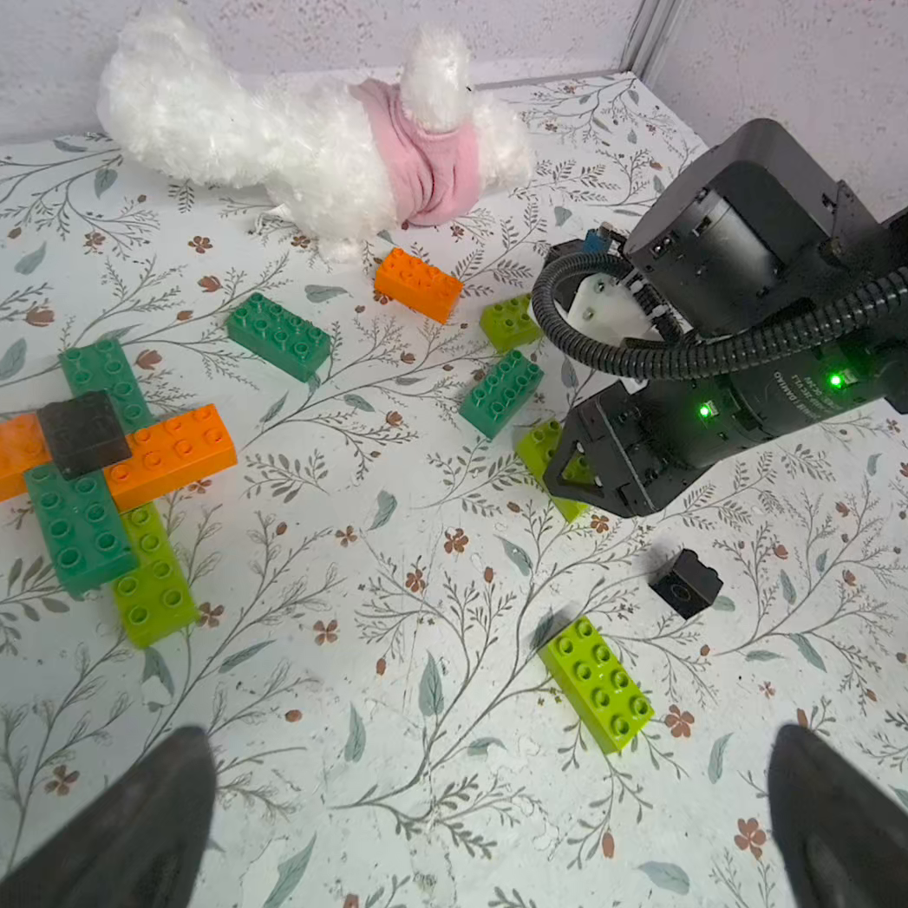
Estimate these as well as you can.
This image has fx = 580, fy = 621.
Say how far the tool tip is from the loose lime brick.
26.2 centimeters away.
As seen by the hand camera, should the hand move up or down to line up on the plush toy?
It has to go up to point at the plush toy.
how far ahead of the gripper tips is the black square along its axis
I'd say 23.0 centimeters.
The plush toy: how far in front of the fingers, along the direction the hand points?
Close to 36.7 centimeters.
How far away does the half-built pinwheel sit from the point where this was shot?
Close to 30.3 centimeters.
